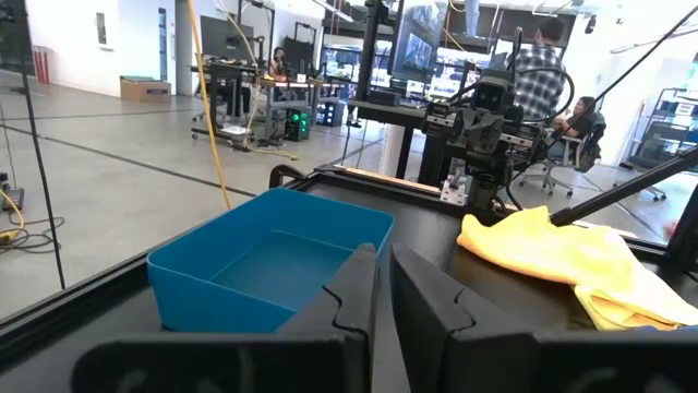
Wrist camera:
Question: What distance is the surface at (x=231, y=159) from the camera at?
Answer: 12.9 feet

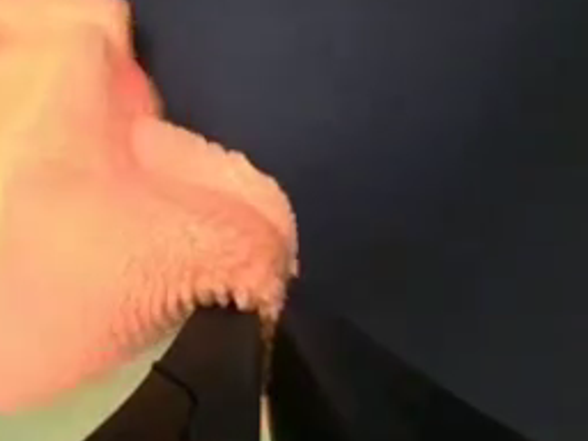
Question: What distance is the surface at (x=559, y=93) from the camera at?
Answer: 1.0 feet

